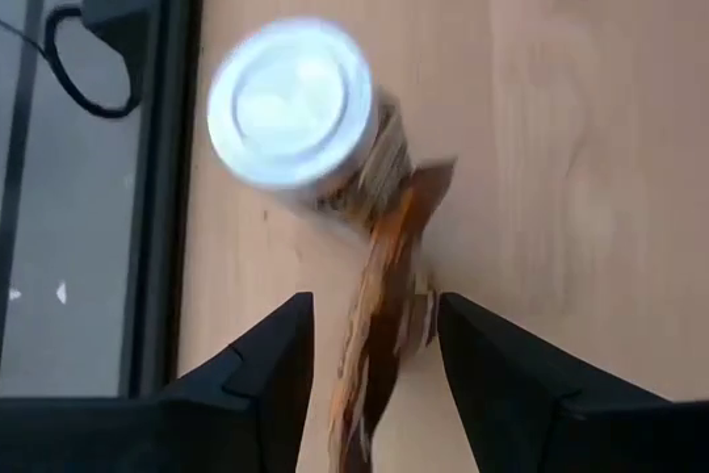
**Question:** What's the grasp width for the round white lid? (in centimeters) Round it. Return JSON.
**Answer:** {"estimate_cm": 4}

